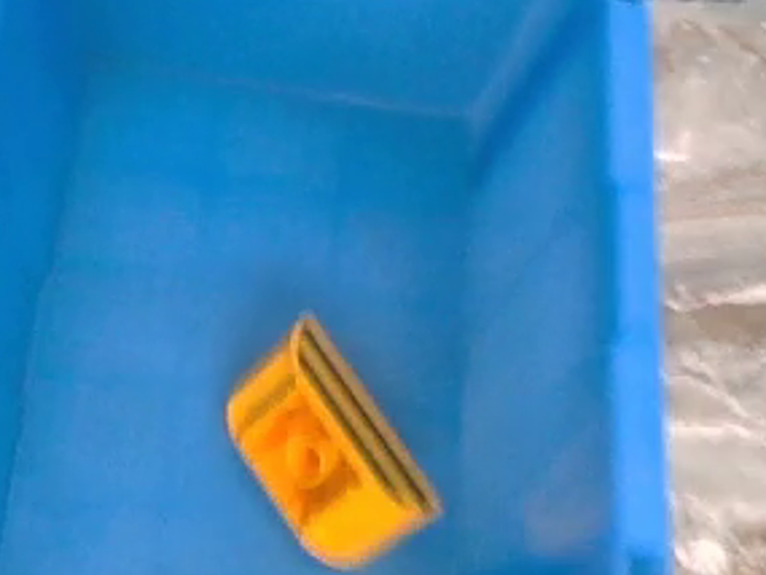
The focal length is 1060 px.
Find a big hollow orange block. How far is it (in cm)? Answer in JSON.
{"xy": [348, 487], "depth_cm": 27.4}
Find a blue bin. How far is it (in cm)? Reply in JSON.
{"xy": [245, 60], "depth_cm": 32.7}
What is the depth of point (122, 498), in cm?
28.9
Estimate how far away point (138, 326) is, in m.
0.307
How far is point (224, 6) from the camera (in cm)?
30.2
